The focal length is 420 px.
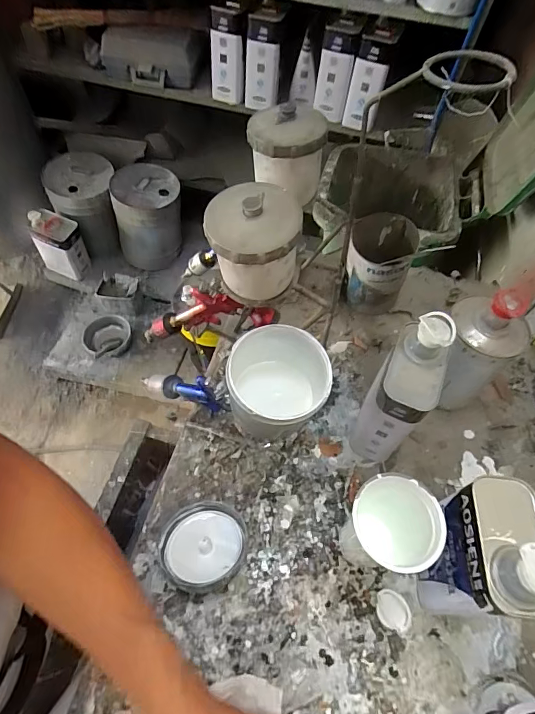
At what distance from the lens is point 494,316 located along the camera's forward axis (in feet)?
1.68

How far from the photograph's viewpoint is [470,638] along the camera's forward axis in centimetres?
49.4

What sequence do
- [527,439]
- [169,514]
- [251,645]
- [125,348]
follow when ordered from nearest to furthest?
[251,645] < [169,514] < [527,439] < [125,348]

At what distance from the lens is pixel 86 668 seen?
473 millimetres

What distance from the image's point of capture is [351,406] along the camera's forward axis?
64.2cm

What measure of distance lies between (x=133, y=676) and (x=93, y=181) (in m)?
1.54

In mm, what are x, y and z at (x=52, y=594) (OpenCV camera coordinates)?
(-158, 174, 313)

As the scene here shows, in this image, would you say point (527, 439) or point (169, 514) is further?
point (527, 439)

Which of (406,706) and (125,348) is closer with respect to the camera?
(406,706)

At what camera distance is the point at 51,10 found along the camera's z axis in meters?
1.12

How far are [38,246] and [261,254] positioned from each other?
4.677 ft

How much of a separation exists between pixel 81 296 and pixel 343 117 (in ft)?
3.93

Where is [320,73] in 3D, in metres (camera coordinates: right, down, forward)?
(0.157, -0.841, 1.205)

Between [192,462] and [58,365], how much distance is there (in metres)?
1.15

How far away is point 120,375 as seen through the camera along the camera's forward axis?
5.037ft

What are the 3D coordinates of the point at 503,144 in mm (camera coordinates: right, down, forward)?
(642, -579, 1115)

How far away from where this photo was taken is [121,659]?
0.31m

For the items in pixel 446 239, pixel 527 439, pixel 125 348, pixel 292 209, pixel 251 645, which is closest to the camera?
pixel 292 209

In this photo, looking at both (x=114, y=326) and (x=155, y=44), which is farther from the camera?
(x=114, y=326)

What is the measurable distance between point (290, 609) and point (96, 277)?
164.3 cm

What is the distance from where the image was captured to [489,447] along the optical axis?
612 millimetres

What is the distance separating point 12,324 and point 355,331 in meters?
1.51

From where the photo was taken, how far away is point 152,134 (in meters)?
1.50
